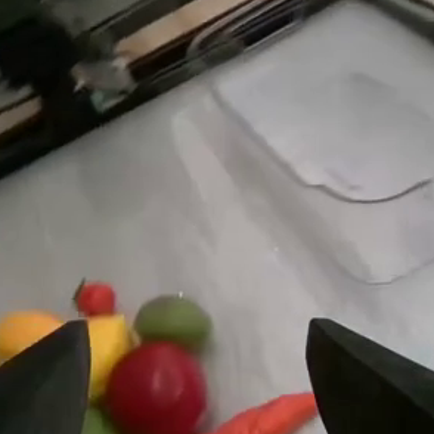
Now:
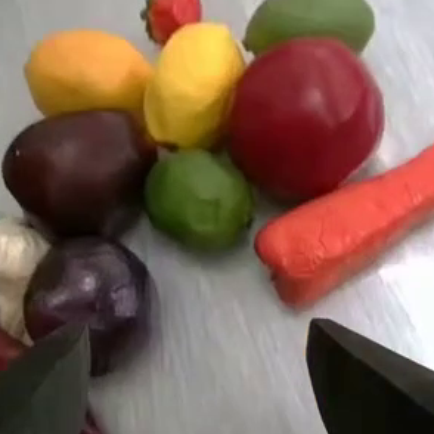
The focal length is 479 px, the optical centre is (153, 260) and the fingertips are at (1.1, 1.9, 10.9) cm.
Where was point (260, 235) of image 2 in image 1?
out of view
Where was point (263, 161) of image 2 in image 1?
[128, 422]
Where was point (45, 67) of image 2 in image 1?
[0, 340]
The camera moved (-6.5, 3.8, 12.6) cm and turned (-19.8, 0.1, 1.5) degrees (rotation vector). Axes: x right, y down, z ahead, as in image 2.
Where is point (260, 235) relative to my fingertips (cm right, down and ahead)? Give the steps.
Same point in image 1: out of view, so can't triangulate
Depth by eye ≈ 20.6 cm
Right of the camera = (x − centre x) × depth ÷ focal length = (260 − 153) × 20.6 ÷ 479 = 4.6 cm
Down from the camera = (y − centre y) × depth ÷ focal length = (235 − 260) × 20.6 ÷ 479 = -1.1 cm
From the fingertips = (right, down, depth) − fingertips = (4.6, -1.1, 20.6) − (1.1, 1.9, 10.9) = (3.5, -3.0, 9.7) cm
Would the fingertips close on that exact spot? no
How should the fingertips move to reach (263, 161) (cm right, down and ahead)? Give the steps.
Same point in image 1: (128, 422)
Lens distortion: small
With the camera's turn undone = (128, 422) rotated by (19.8, -0.1, -1.5) degrees = (130, 251)
Shift in x = 130 − 263 = -133 px
Pixels from centre = 130 − 153 = -23 px
Depth = (focal length × move right − pixels from centre × move ahead) ÷ shift = (479 × (-6.5) − (-23) × 12.6) ÷ (-133) = (-3113.5 − (-289.8)) ÷ (-133) = -2823.7 ÷ (-133) = 21.2 cm
Right of the camera = (x − centre x) × depth ÷ focal length = (263 − 153) × 21.2 ÷ 479 = 4.9 cm
Down from the camera = (y − centre y) × depth ÷ focal length = (161 − 260) × 21.2 ÷ 479 = -4.4 cm
From the fingertips = (right, down, depth) − fingertips = (4.9, -4.4, 21.2) − (1.1, 1.9, 10.9) = (3.8, -6.3, 10.3) cm
Would the fingertips close on that exact spot? no
